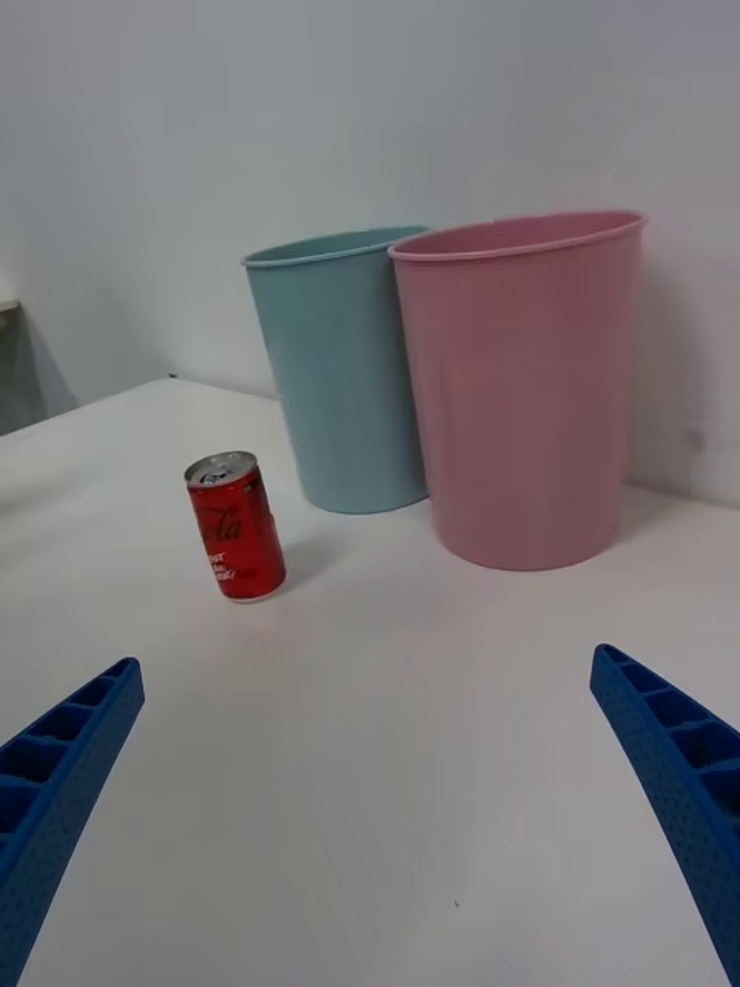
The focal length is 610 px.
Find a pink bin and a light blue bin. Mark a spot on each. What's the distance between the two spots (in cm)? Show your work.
Pink bin: pixel (520, 364), depth ≈ 36.4 cm
Light blue bin: pixel (332, 330), depth ≈ 46.3 cm
Difference across the image ≈ 12.7 cm
Depth difference = 46.3 − 36.4 = 9.9 cm
Distance = √(difference across the image² + depth difference²) = √(12.7² + 9.9²) = 16.1 cm
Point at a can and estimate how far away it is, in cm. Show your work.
Position in the image: (238, 529)
Opposite edges: (216, 454), (256, 598)
Span in pixels = √((256 − 216)² + (598 − 454)²) = 149 px
Physical span ≈ 11.0 cm
Distance from the camera = focal length × physical span / span in pixels = 610 × 11.0 / 149 = 45.0 cm
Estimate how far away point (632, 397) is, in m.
0.494
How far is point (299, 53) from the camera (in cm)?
57.8
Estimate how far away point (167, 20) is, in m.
0.690
